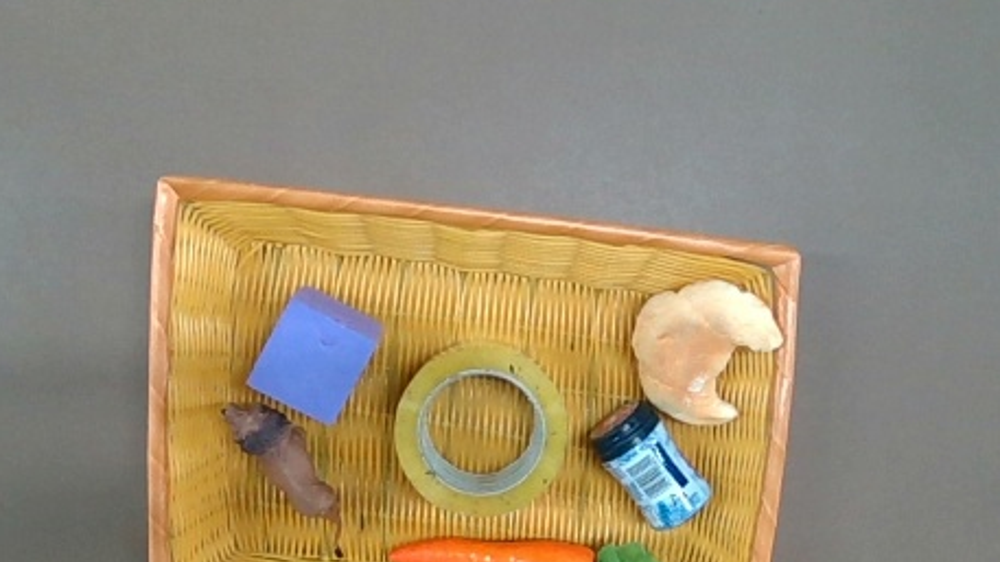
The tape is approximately 11 centimeters in width.
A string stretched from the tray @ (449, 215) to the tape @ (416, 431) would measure 14 centimeters.
